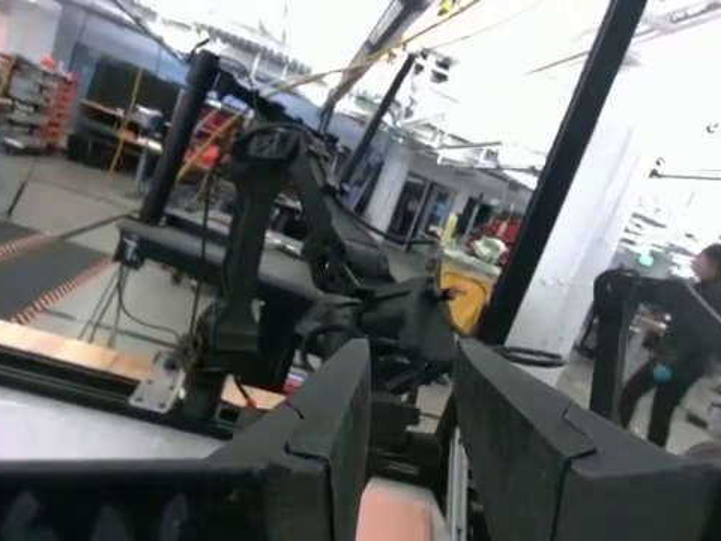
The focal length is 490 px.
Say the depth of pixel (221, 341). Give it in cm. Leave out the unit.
63.0
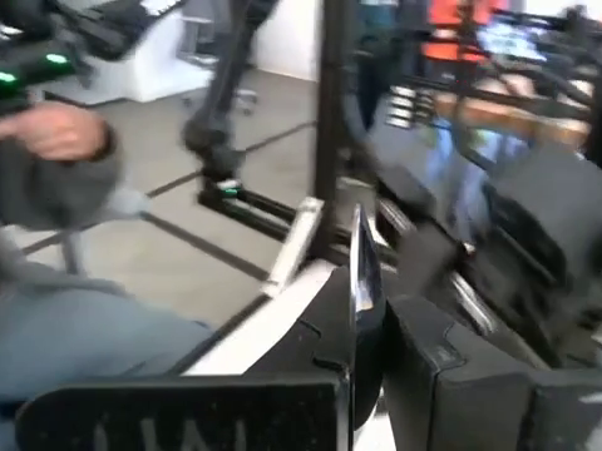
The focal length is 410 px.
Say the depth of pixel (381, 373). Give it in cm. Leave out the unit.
8.9
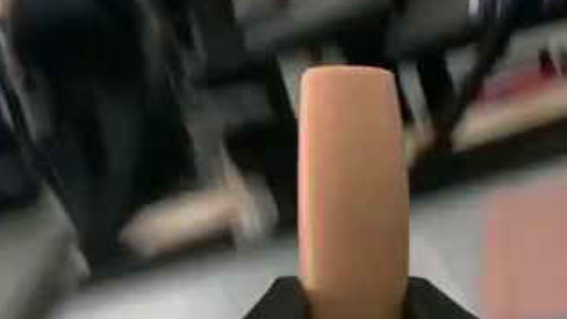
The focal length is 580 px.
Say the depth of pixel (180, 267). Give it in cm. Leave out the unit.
83.8
